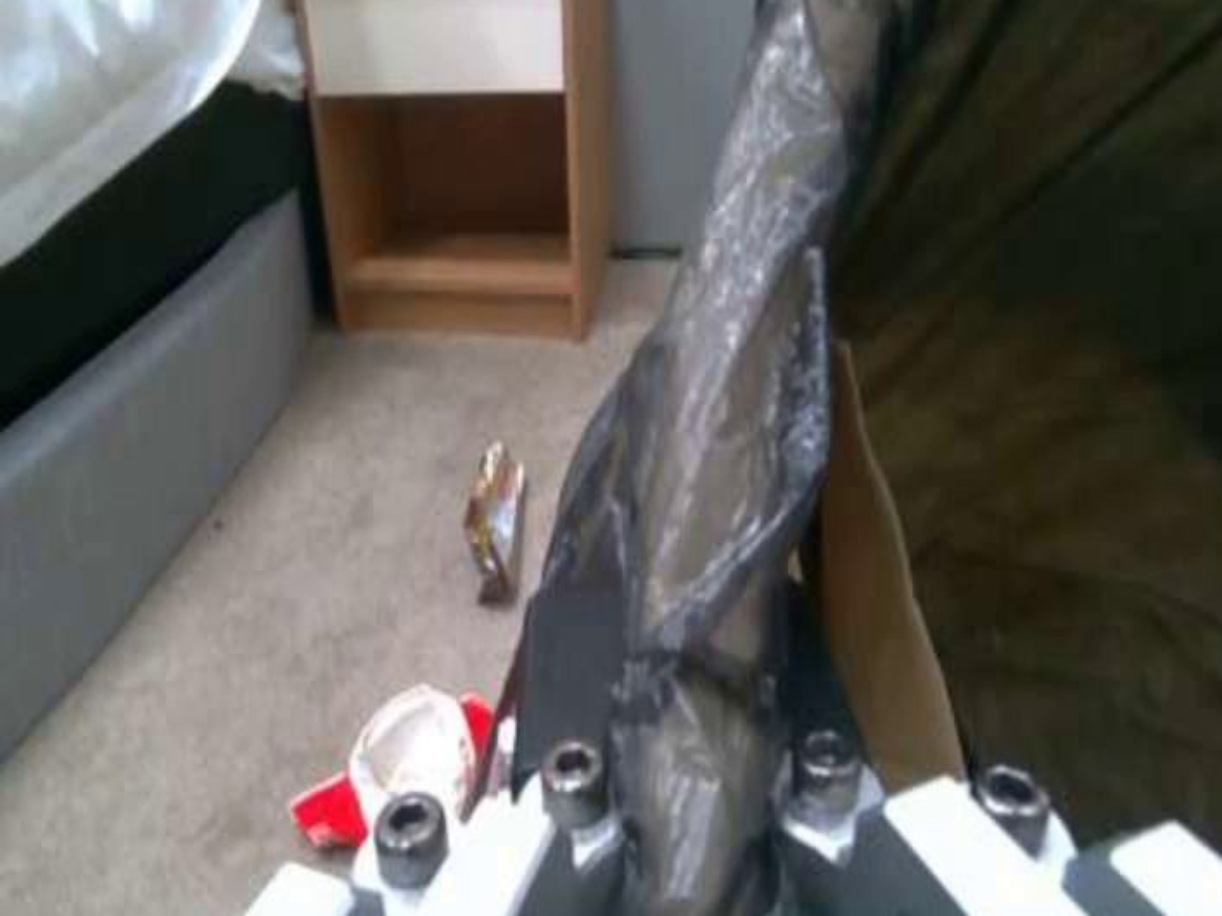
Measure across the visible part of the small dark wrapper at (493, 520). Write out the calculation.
Actual span: about 18.6 cm
Edges: (488, 602), (499, 442)
Apparent span = sqrt((499 - 488)^2 + (602 - 442)^2) = 160 px
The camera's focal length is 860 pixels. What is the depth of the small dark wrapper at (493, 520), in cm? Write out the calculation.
Depth = focal length * actual span / apparent span = 860 * 18.6 / 160 = 100.0 cm
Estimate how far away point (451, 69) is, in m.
1.168
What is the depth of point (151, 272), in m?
0.875
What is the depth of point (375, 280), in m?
1.359
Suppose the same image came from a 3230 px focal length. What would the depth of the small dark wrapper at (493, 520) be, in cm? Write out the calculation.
Depth = focal length * actual span / apparent span = 3230 * 18.6 / 160 = 375.5 cm
